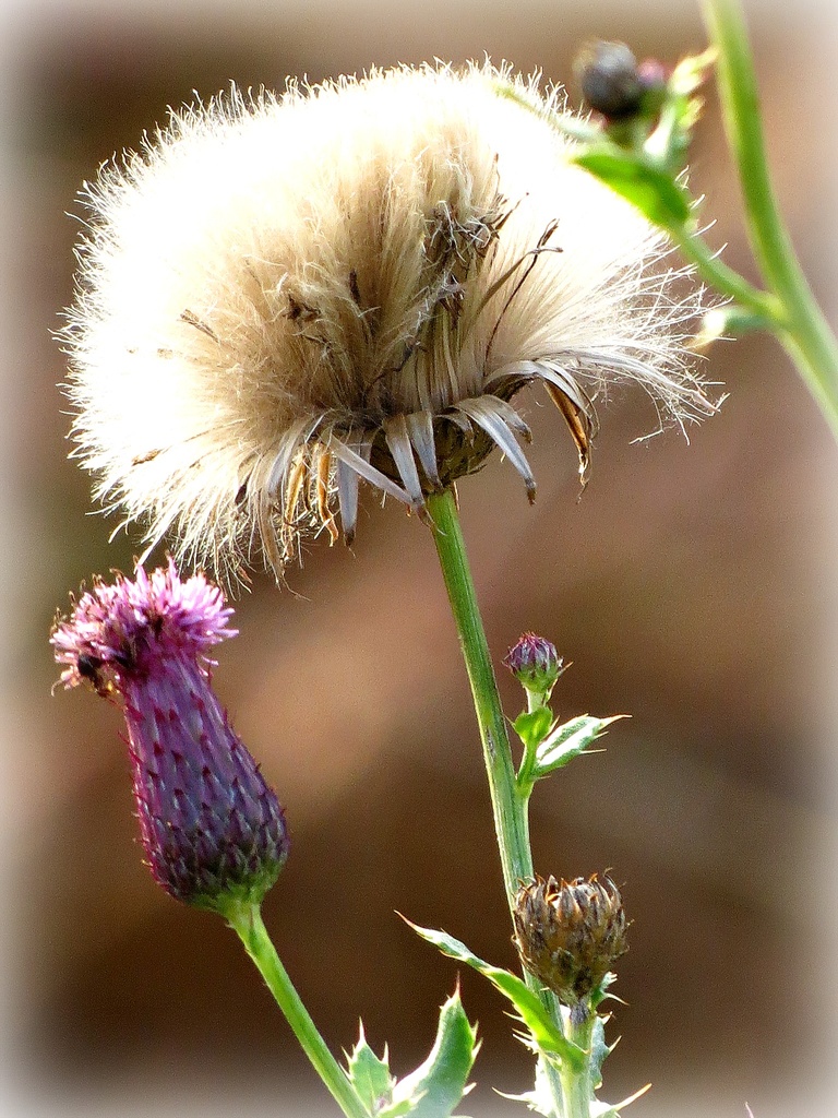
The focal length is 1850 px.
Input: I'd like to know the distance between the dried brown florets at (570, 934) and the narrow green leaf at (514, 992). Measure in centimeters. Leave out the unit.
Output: 0.5
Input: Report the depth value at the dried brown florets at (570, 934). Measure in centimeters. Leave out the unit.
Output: 11.8
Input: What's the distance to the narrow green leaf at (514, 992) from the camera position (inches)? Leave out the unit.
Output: 4.6
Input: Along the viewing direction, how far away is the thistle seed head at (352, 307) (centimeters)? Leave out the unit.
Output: 13.0
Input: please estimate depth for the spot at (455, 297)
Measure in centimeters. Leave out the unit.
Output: 12.9
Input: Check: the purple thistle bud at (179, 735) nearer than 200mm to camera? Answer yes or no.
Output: Yes.
